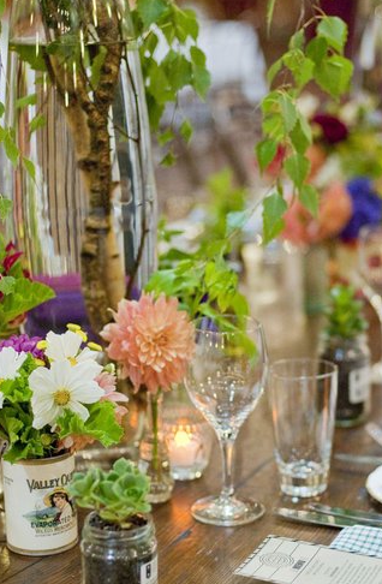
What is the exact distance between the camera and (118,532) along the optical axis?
1050mm

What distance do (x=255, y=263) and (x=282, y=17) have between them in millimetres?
5927

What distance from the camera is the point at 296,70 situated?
1.36 m

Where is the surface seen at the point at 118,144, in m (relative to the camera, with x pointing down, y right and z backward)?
(-0.18, -0.09, -1.42)

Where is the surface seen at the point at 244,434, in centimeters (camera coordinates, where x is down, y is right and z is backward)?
(20, 7, -164)

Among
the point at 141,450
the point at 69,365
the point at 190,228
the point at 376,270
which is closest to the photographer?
the point at 69,365

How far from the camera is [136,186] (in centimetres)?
145

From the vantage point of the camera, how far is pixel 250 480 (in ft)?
4.79

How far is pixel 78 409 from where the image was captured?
1.17 m

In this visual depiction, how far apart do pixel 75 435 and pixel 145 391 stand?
0.21 metres

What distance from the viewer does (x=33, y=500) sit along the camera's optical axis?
1222 mm

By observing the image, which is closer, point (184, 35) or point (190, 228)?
point (184, 35)

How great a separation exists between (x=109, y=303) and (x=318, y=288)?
95cm

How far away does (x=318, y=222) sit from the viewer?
2.29 meters

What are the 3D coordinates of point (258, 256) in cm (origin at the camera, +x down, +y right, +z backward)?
(-8, 15, -260)

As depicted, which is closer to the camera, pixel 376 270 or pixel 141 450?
pixel 141 450

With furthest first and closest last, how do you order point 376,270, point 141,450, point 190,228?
point 190,228, point 376,270, point 141,450

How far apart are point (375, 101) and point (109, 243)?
1.50 metres

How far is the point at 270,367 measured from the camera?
4.73 ft

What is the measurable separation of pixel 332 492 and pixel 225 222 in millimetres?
422

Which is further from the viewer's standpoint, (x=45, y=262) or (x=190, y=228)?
(x=190, y=228)

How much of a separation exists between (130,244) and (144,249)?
1.0 inches

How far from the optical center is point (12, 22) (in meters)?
1.41
